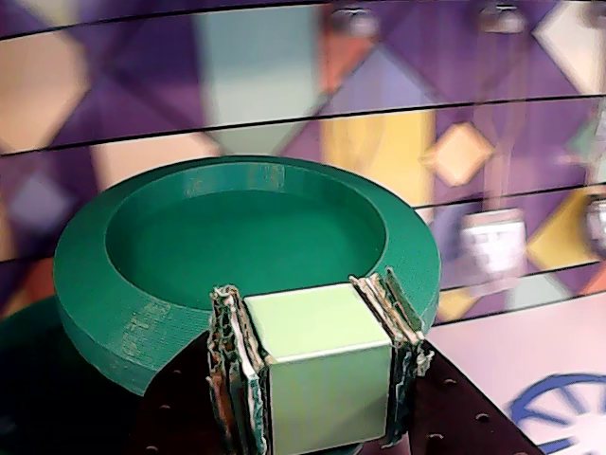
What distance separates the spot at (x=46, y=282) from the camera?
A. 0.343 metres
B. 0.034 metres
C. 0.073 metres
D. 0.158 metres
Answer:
A.
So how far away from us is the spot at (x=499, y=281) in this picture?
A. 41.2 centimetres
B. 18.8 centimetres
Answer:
A.
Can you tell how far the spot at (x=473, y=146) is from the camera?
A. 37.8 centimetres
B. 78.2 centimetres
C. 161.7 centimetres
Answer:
A.
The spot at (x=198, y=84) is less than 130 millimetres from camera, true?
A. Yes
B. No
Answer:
B.
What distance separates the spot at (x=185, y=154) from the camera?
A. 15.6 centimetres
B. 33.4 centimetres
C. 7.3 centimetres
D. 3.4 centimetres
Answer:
B.
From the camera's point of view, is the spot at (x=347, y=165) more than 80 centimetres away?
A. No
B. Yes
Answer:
A.
